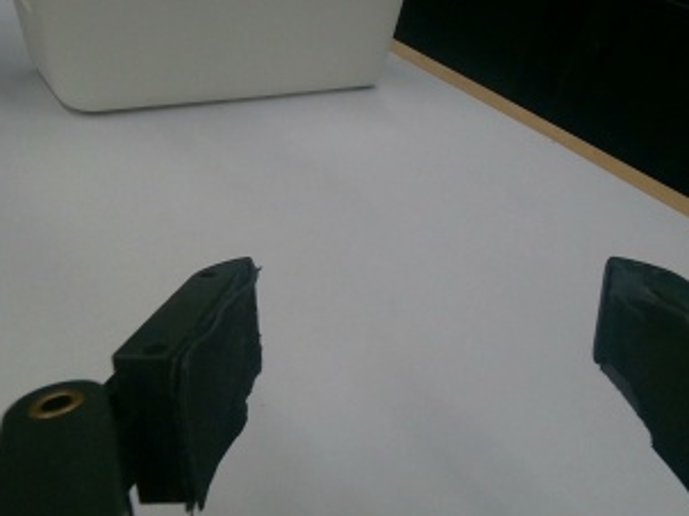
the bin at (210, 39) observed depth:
33.6 centimeters
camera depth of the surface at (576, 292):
27.5 centimeters
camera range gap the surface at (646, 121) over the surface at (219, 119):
124.2 centimeters
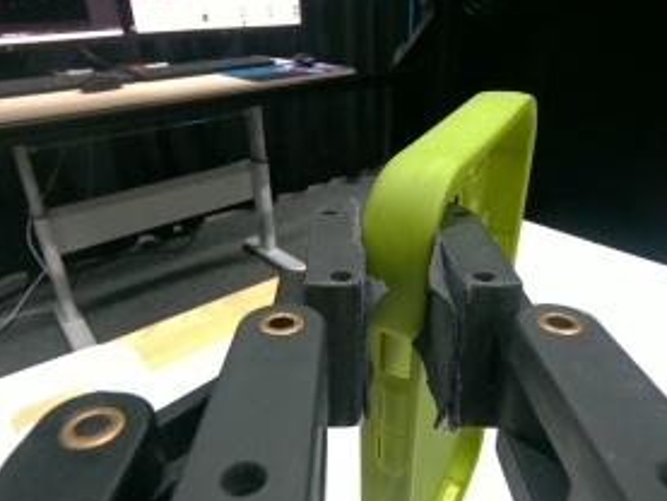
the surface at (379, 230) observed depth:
9.9 centimeters
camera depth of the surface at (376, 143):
281.1 centimeters
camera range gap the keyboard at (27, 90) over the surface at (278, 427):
126.4 centimeters
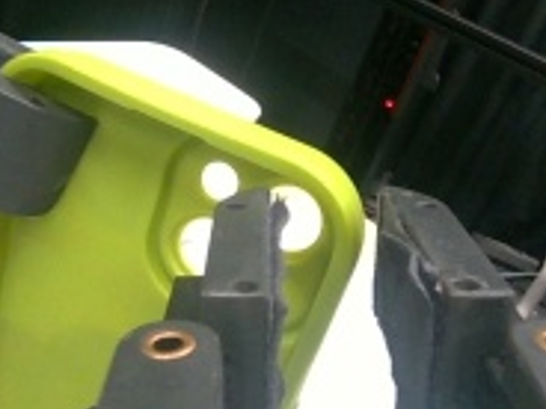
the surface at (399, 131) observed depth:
159.6 centimeters
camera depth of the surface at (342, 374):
35.6 centimeters
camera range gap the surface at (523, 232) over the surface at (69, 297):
199.0 centimeters
